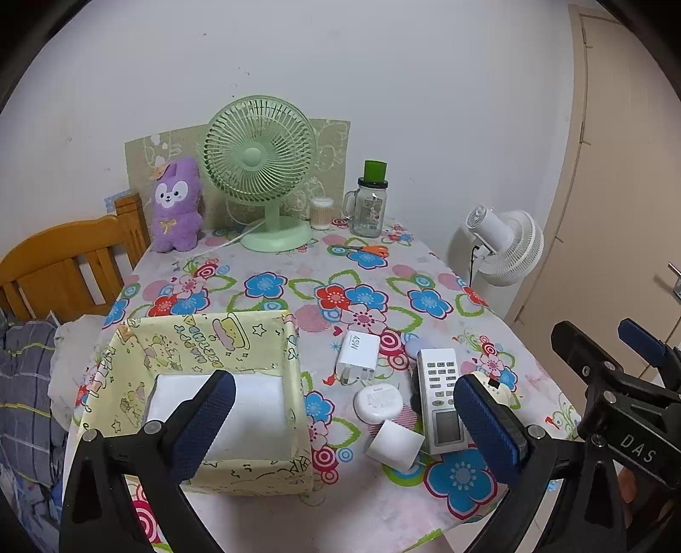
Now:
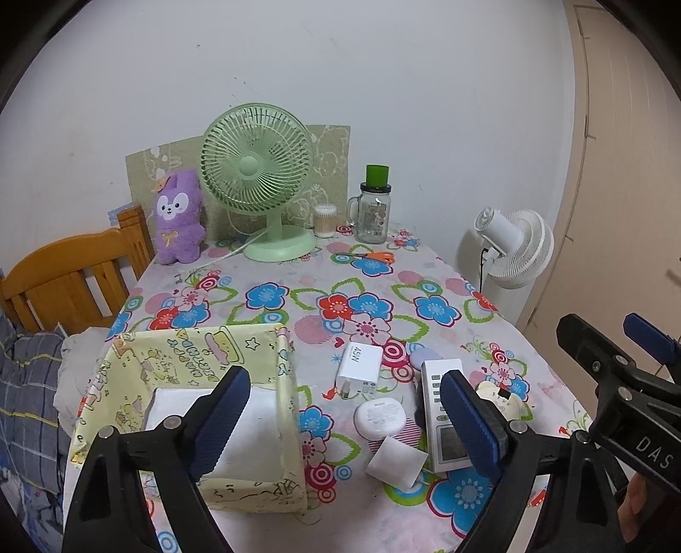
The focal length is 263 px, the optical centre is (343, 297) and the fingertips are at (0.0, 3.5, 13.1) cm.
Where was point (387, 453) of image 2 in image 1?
[386, 436]
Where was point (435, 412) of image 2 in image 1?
[431, 398]
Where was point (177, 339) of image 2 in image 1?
[184, 325]
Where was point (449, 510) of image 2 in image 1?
[445, 491]
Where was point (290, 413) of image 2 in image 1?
[301, 395]
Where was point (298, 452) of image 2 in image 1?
[307, 433]
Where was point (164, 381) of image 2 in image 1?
[166, 368]
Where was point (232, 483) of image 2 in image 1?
[248, 463]
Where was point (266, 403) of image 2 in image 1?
[268, 389]
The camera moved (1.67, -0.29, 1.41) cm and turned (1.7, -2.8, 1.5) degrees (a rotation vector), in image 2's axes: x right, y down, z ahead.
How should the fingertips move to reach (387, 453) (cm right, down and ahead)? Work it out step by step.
Match in image 1: (386, 436)
Lens distortion: large, but it mostly cancels out here
Corrected for the turn = (386, 436) rotated by (-1.7, 2.8, -1.5) degrees = (404, 446)
Shift in x = 404 - 387 = 17 px
Pixels from centre = 404 - 343 = 61 px
Depth = (focal length * move right - pixels from centre * move ahead) / shift = (263 * 1.67 - 61 * 1.41) / 17 = (439.21 - 86.01) / 17 = 353.2 / 17 = 20.8 cm
Right of the camera: about 4.1 cm
Down from the camera: about 14.4 cm
Offset = (right, down, depth) - fingertips = (4.1, 14.4, 20.8) - (0.0, 3.5, 13.1) = (4.1, 10.9, 7.7) cm
Between the fingers? no
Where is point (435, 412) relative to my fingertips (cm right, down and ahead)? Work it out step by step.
Match in image 1: (431, 398)
Lens distortion: too large to triangulate
Depth by eye: about 23.0 cm
Right of the camera: about 9.1 cm
Down from the camera: about 11.4 cm
Offset = (right, down, depth) - fingertips = (9.1, 11.4, 23.0) - (0.0, 3.5, 13.1) = (9.1, 7.9, 9.9) cm
Between the fingers? no
